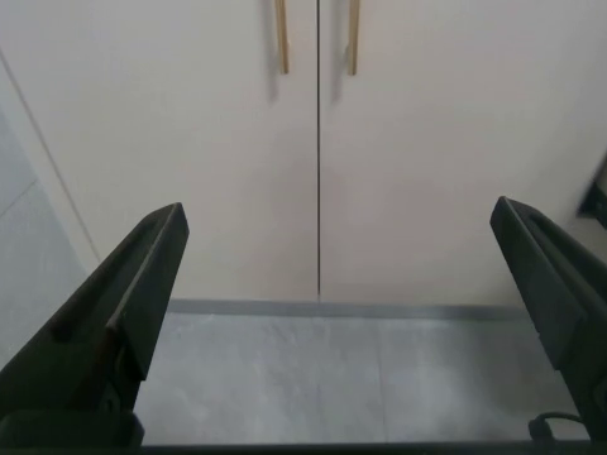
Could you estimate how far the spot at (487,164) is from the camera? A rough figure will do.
Approximately 622 mm
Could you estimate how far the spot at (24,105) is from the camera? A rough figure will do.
Approximately 592 mm
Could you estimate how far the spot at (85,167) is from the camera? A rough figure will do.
Approximately 658 mm
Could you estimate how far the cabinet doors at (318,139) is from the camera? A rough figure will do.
Approximately 610 mm
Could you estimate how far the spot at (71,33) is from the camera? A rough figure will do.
Approximately 524 mm
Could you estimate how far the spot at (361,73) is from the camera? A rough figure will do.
Approximately 541 mm
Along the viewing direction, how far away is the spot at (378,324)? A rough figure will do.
Approximately 950 mm
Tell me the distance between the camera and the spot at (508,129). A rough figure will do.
Approximately 581 mm
